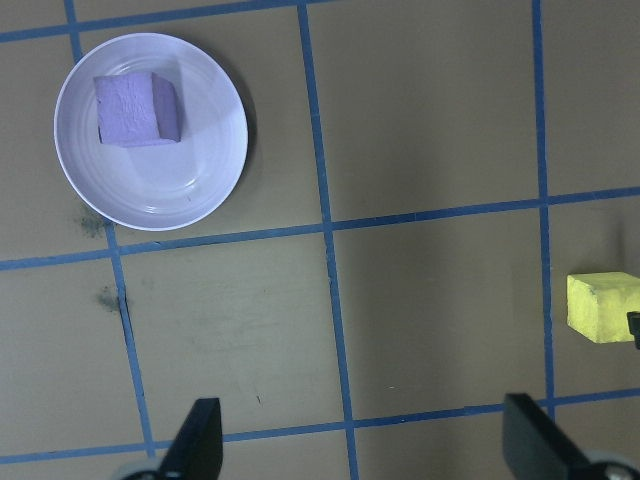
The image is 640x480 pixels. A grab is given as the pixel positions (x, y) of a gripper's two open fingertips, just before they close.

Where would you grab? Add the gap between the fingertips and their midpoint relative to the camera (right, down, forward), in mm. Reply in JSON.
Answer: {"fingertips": [[128, 155], [149, 68]], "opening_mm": 87, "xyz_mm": [-186, -124, 458]}

